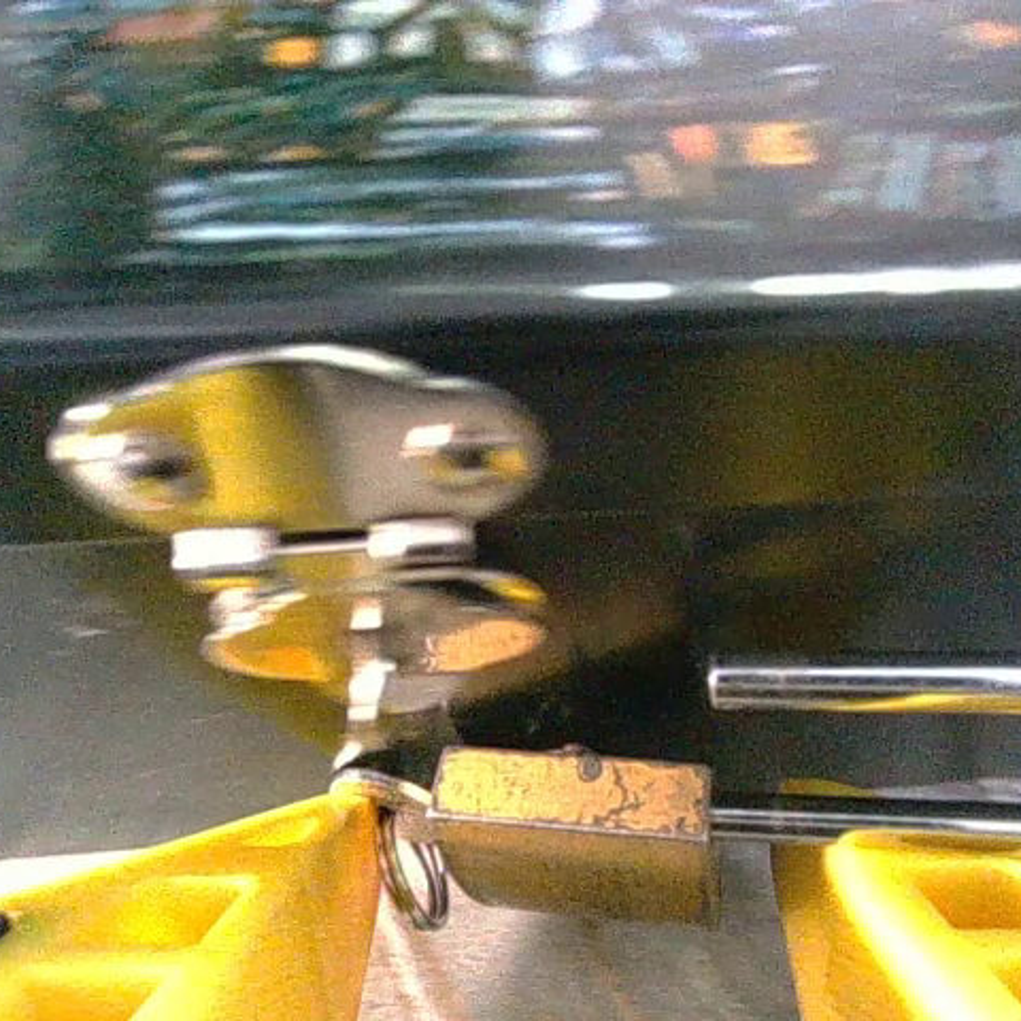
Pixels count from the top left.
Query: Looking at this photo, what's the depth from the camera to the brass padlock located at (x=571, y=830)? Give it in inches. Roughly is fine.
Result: 3 in from the camera.
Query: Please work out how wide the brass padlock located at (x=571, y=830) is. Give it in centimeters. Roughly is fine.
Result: It's about 3 cm across.
